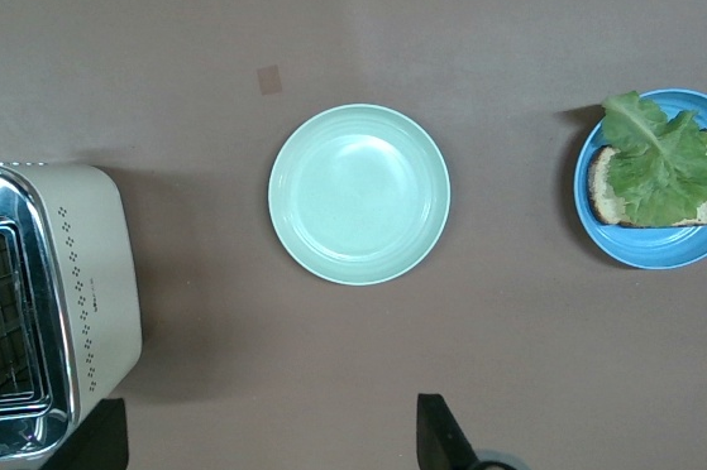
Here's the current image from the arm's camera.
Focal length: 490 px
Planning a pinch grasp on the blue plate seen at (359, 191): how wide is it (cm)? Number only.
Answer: 20.1
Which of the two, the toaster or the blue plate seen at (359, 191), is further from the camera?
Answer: blue plate
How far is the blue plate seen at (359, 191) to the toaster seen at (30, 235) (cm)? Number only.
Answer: 33.1
